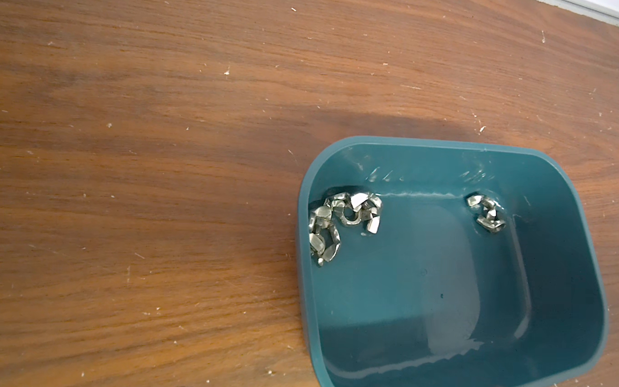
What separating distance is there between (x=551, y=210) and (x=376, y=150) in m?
0.188

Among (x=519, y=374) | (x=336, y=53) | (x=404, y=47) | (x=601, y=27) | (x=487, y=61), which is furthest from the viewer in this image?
(x=601, y=27)

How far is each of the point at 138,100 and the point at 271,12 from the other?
0.460 feet

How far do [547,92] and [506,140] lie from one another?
0.123 meters

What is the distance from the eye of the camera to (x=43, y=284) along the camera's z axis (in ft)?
0.638

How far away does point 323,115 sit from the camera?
0.920ft

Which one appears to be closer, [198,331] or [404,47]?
[198,331]

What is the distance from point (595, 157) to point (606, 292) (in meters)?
0.169

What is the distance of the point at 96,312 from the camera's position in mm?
195

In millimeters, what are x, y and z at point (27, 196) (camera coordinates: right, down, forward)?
(-172, 3, 207)

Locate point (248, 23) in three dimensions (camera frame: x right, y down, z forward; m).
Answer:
(-0.051, -0.138, 0.289)

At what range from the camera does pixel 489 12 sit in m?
0.396

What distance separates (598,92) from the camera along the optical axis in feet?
1.383

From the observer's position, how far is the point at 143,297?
0.668 feet

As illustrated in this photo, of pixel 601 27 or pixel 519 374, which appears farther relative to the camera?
pixel 601 27

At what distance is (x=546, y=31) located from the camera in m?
0.423

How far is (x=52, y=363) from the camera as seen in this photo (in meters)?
0.183

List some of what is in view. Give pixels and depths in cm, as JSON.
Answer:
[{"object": "storage box", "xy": [421, 145], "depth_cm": 21.1}]
